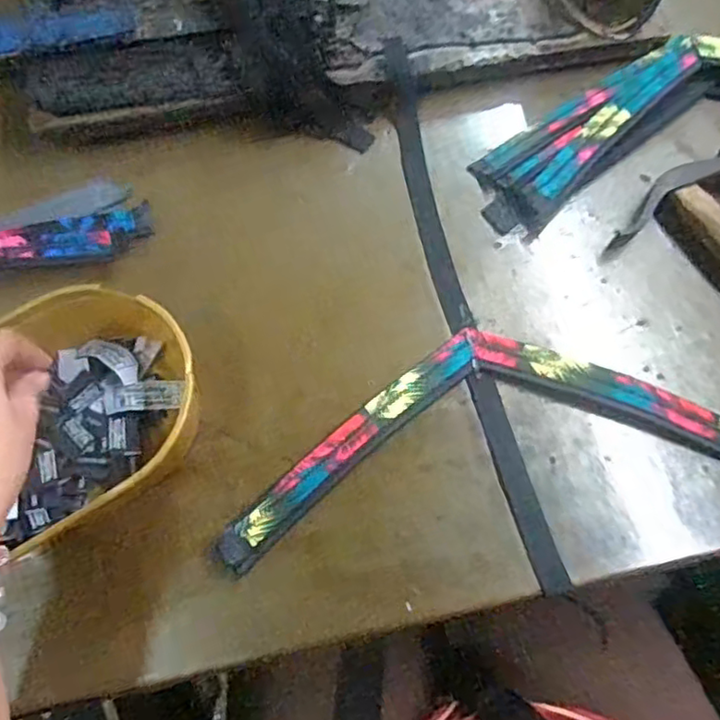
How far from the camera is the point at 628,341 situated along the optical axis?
435mm

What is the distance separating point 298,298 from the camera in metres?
0.45

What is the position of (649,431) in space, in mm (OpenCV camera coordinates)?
(185, 45, 411)

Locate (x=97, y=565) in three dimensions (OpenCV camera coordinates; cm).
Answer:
(-15.8, 12.3, 37.0)

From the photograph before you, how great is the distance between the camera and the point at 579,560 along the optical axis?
38.5cm

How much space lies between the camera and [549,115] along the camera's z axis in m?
0.49

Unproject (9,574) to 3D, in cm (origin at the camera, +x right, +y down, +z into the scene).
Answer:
(-20.6, 12.6, 36.0)

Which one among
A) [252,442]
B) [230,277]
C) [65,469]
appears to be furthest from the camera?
[230,277]

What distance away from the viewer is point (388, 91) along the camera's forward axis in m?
0.48

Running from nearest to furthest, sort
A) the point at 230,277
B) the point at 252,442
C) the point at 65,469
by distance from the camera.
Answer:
the point at 65,469, the point at 252,442, the point at 230,277

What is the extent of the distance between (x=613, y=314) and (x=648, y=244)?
0.207 feet

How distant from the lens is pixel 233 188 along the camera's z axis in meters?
0.47

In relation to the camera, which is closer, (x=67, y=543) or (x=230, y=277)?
(x=67, y=543)

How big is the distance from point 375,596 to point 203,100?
0.37 meters

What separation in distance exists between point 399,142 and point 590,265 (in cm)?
17.0

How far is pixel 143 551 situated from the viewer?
1.227 feet

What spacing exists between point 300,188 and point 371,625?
0.31m

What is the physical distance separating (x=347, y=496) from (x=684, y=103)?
40.7cm

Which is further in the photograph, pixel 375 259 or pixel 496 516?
pixel 375 259

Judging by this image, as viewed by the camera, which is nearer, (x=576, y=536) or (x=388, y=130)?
(x=576, y=536)

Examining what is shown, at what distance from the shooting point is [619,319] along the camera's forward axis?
44.1cm

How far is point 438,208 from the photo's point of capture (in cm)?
46.8

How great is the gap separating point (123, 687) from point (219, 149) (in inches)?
14.37
